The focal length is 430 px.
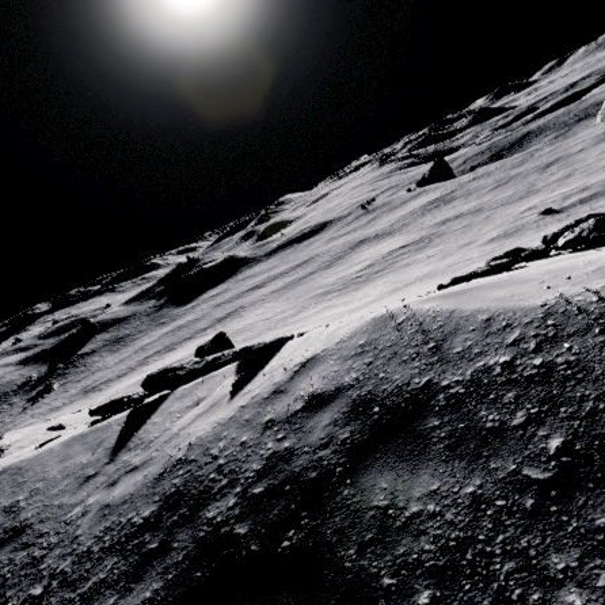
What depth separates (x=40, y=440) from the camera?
2771 cm

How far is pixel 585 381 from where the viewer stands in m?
3.28

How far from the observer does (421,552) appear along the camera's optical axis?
9.55ft

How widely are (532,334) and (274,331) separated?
3746 cm

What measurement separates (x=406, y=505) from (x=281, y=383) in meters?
2.97

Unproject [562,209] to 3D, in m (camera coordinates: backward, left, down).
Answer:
(-39.55, -23.74, -8.49)

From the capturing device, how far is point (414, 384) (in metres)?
4.36

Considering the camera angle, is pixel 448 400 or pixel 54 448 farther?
pixel 54 448

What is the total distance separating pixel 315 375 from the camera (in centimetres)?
563

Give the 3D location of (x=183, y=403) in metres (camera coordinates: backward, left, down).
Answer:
(-8.84, 2.40, 2.05)

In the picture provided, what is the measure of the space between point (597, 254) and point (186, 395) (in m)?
7.63

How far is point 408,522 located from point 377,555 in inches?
12.2

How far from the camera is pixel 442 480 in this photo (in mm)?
3267

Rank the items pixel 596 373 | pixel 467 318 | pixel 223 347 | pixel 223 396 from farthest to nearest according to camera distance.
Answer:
pixel 223 347 → pixel 223 396 → pixel 467 318 → pixel 596 373

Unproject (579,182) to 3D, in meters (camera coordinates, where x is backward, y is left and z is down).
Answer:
(-46.91, -30.11, -13.02)

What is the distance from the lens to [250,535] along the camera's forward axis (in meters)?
3.91

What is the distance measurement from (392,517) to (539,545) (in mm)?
1009

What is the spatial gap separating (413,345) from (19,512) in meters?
7.88

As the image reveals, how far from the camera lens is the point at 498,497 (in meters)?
2.93

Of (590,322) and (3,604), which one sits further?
(3,604)

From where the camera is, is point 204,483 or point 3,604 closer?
point 204,483

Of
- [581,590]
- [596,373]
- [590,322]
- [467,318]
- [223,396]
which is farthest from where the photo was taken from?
[223,396]

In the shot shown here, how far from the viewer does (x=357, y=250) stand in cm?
7404
